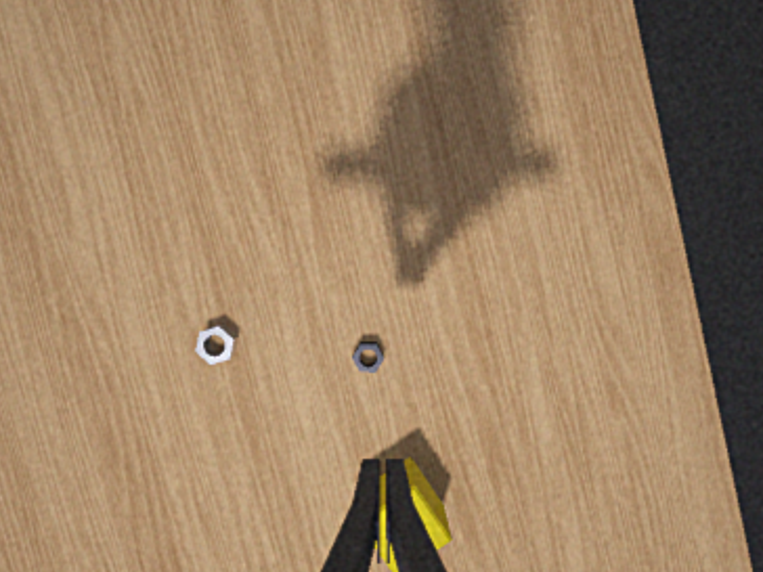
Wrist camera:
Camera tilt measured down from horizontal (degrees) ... 85
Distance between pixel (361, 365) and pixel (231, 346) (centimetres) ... 7.4
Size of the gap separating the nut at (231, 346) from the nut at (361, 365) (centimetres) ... 6.7
